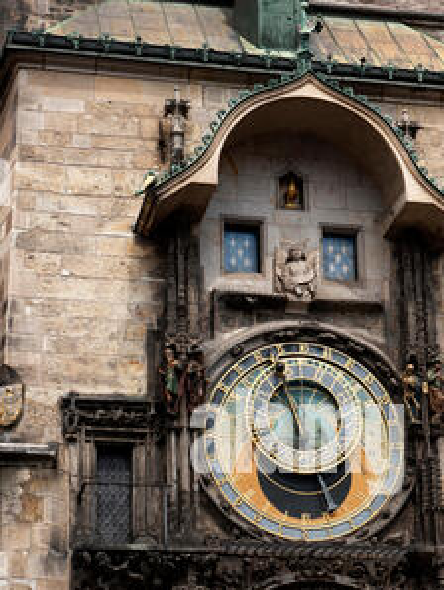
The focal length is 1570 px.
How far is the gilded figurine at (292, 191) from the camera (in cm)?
1687.5
